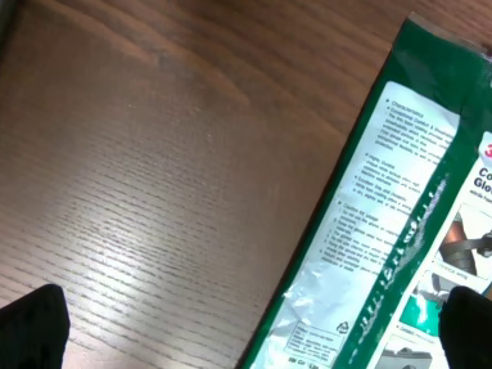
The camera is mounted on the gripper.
Determine if the end effector, advanced 0.1 m along its pointing direction, would still be short of the packet at pixel column 463, row 135.
Options: Yes | No
-> Yes
Please say if the packet at pixel column 463, row 135 is on the left or right of the tool.
Options: left | right
-> right
